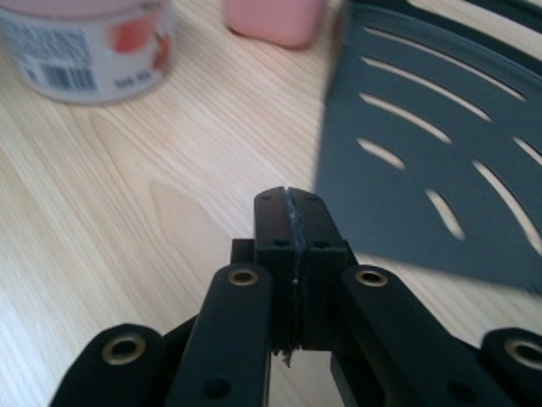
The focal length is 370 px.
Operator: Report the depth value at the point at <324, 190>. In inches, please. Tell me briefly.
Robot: The scene depth at the point at <324, 190> is 7 inches.
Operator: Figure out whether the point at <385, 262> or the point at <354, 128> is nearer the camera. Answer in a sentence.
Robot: In the comparison between the point at <354, 128> and the point at <385, 262>, the closer to the camera is the point at <385, 262>.
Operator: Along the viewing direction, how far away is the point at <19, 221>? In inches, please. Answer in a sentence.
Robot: From the viewpoint of this photo, the point at <19, 221> is 6 inches away.
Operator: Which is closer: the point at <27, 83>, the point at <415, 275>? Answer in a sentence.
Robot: Of the point at <27, 83> and the point at <415, 275>, the one in front from the camera's view is the point at <415, 275>.
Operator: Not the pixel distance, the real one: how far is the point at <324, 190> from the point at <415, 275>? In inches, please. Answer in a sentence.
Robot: A straight line from the point at <324, 190> to the point at <415, 275> would be 2 inches long.
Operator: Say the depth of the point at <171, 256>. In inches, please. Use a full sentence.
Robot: The camera's distance to the point at <171, 256> comes out to 6 inches.
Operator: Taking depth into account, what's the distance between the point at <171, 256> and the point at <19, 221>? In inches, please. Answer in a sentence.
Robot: Going straight from the point at <171, 256> to the point at <19, 221> covers 3 inches.
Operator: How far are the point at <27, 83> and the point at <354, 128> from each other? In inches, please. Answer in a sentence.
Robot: In the real scene, the point at <27, 83> and the point at <354, 128> are separated by 7 inches, point to point.
